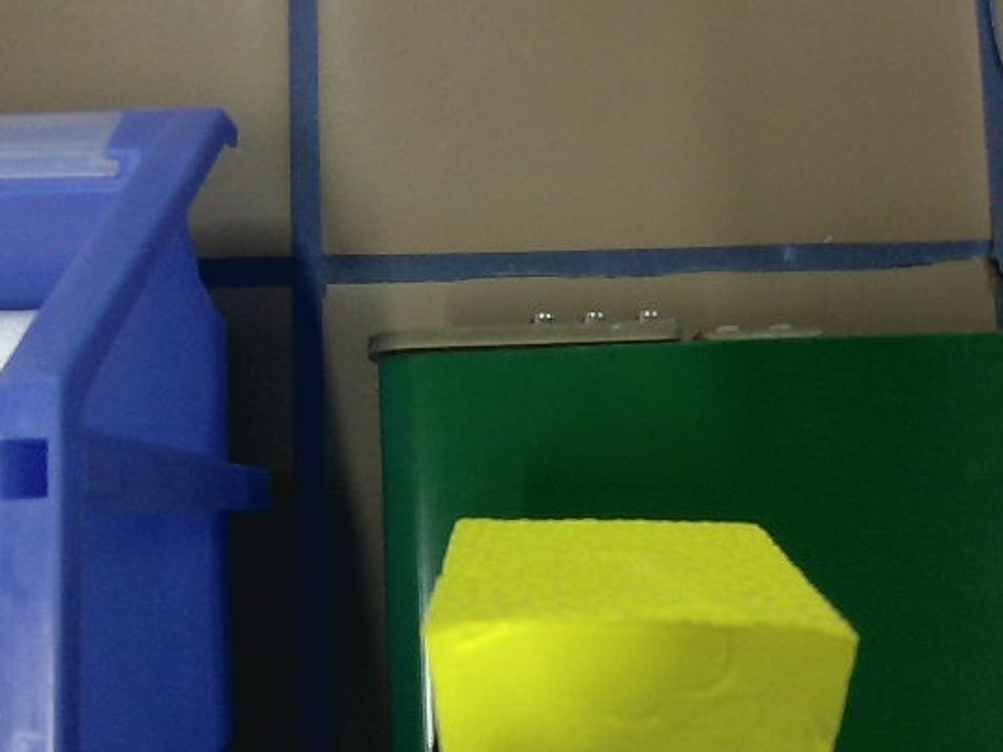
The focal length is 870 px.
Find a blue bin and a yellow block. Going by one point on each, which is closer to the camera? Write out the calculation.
Blue bin: pixel (116, 485), depth ≈ 17.4 cm
Yellow block: pixel (640, 678), depth ≈ 11.9 cm
Compare the depths: 11.9 < 17.4
Closer: yellow block
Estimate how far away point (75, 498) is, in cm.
15.2
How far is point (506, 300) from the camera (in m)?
0.294
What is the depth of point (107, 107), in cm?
29.3
